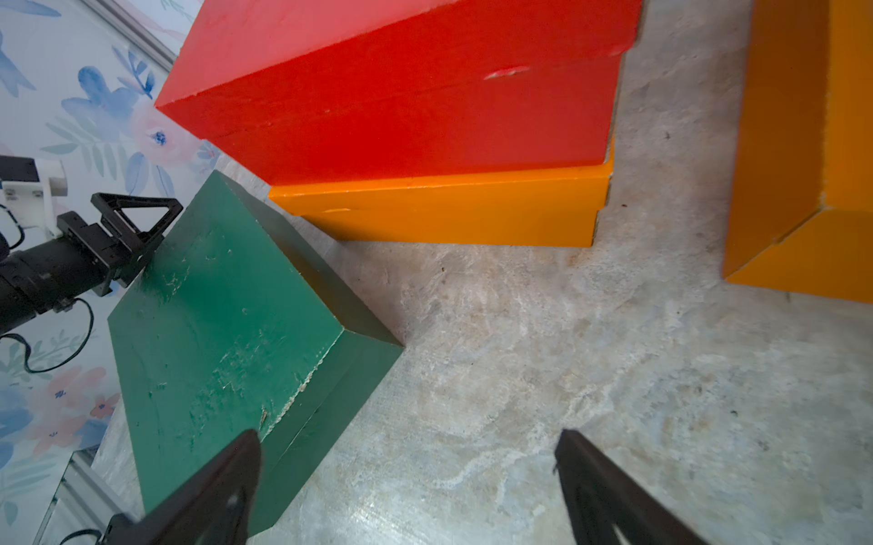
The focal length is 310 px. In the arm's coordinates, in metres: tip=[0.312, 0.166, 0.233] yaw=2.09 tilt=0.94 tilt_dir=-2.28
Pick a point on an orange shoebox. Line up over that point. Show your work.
Orange shoebox: pixel (519, 207)
Where the gripper would land: (518, 425)
Offset right in the picture ~ 0.031 m
Offset up in the picture ~ 0.159 m
Picture right, in the arm's axes = (cos(yaw), sin(yaw)) = (cos(2.09), sin(2.09)) = (-0.496, 0.868)
Picture up, in the arm's axes = (-sin(yaw), cos(yaw)) = (-0.868, -0.496)
Move = offset right * picture right + offset up * picture up = 0.031 * (-0.496, 0.868) + 0.159 * (-0.868, -0.496) = (-0.153, -0.052) m
Goal = tip + move = (0.312, 0.166) + (-0.153, -0.052) = (0.159, 0.114) m
Distance to move = sqrt((-0.153)**2 + (-0.052)**2) = 0.162 m
Already lined up (within 0.02 m)? 0.162 >= 0.02, so no
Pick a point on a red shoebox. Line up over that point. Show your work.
Red shoebox: pixel (328, 89)
Where the gripper would land: (518, 425)
Offset right in the picture ~ -0.064 m
Offset up in the picture ~ 0.183 m
Picture right, in the arm's axes = (cos(yaw), sin(yaw)) = (cos(2.09), sin(2.09)) = (-0.496, 0.868)
Picture up, in the arm's axes = (-sin(yaw), cos(yaw)) = (-0.868, -0.496)
Move = offset right * picture right + offset up * picture up = -0.064 * (-0.496, 0.868) + 0.183 * (-0.868, -0.496) = (-0.127, -0.146) m
Goal = tip + move = (0.312, 0.166) + (-0.127, -0.146) = (0.185, 0.020) m
Distance to move = sqrt((-0.127)**2 + (-0.146)**2) = 0.194 m
Already lined up (within 0.02 m)? 0.194 >= 0.02, so no
